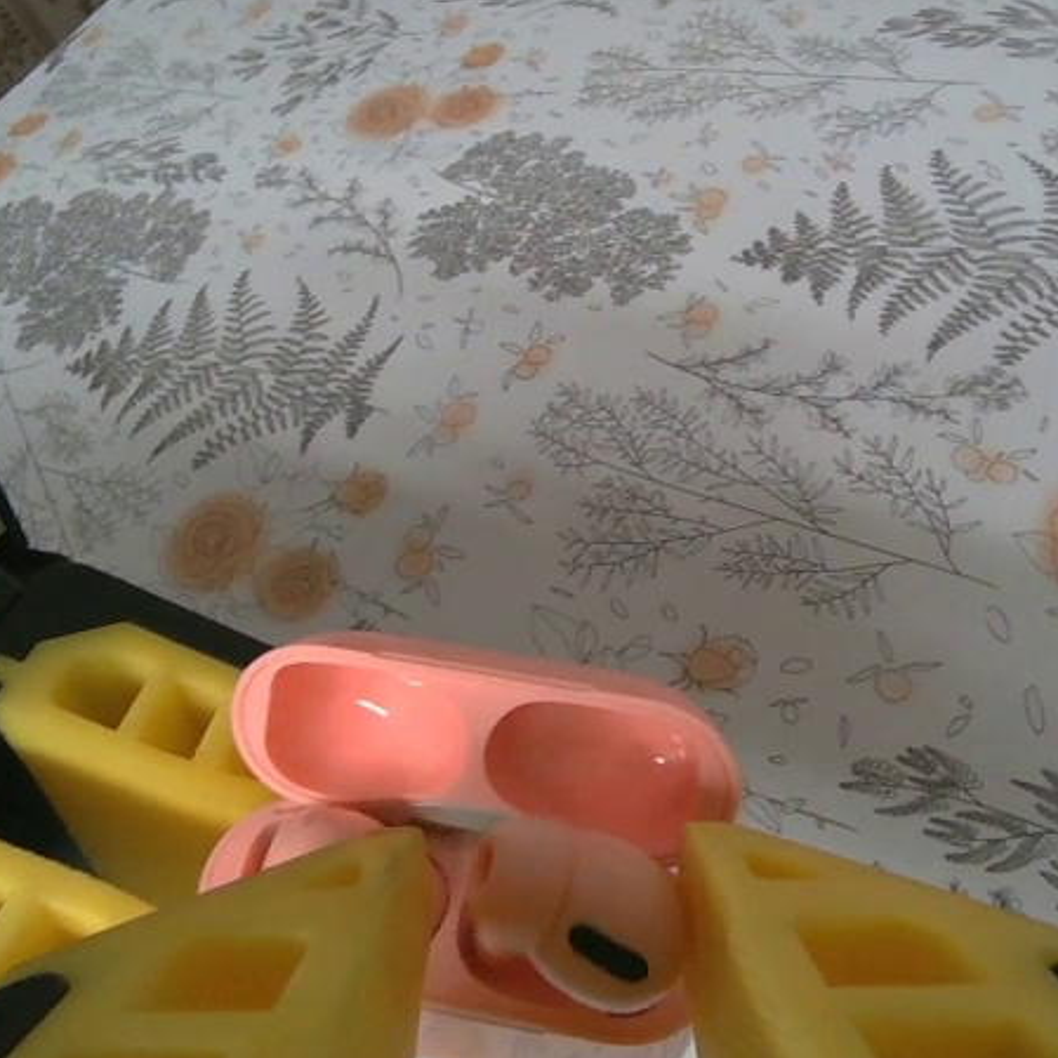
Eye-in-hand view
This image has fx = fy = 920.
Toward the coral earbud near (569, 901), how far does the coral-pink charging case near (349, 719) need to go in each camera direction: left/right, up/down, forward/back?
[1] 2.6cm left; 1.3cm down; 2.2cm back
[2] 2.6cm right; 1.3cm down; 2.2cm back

2

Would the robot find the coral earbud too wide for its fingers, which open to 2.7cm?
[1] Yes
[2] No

2

